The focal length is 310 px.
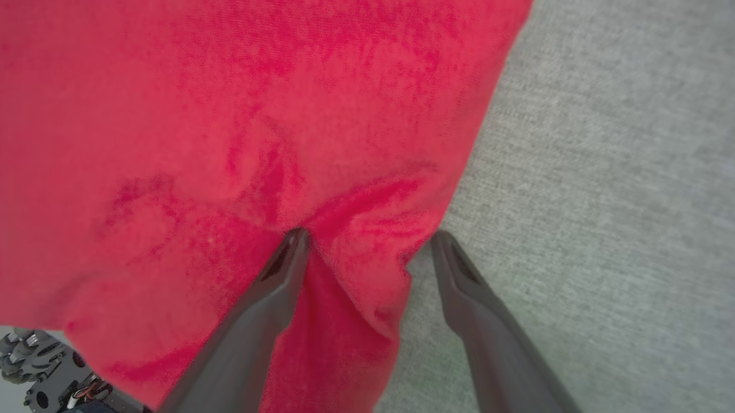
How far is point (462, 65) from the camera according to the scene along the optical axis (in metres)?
0.086

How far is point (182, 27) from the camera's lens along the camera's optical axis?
0.334 feet

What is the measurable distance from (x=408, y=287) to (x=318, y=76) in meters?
0.071

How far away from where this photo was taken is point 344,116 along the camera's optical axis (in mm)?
94

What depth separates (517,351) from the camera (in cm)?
6.5

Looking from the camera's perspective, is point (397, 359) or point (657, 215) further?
point (397, 359)

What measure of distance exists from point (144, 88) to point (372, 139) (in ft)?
0.281

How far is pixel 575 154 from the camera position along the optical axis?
0.278ft

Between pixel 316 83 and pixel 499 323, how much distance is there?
0.082 m

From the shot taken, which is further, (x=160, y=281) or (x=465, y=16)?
(x=160, y=281)

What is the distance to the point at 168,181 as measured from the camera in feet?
0.362

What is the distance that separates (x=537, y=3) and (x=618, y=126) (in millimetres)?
39

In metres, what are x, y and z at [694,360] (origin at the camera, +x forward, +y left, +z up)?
(0.085, -0.091, -0.043)

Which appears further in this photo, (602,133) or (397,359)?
(397,359)

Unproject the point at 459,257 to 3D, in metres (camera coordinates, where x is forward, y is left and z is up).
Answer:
(0.088, -0.025, -0.014)

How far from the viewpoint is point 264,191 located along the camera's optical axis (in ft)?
0.340

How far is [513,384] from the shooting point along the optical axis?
61mm

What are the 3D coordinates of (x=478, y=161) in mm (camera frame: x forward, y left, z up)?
(91, -31, 13)

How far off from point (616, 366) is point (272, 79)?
0.134 metres

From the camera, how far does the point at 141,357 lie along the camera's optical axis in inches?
4.50
